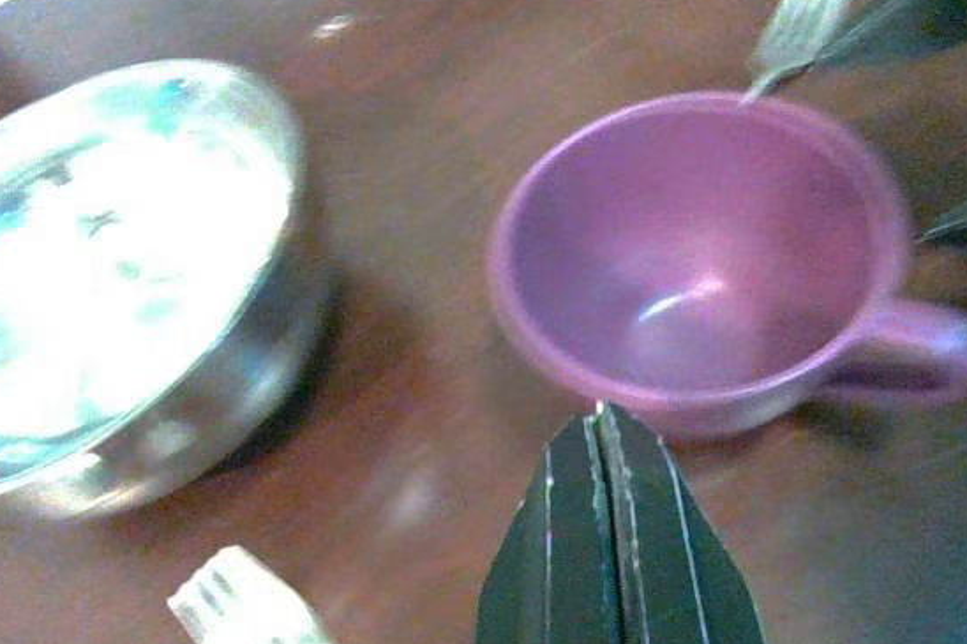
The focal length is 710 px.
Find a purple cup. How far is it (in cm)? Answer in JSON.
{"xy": [699, 253], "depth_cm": 23.8}
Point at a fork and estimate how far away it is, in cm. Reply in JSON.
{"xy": [253, 627], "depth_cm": 21.3}
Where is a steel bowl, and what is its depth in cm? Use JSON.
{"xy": [143, 277], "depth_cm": 26.1}
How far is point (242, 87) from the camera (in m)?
0.26
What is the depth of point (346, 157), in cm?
32.7
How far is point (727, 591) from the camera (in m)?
0.07
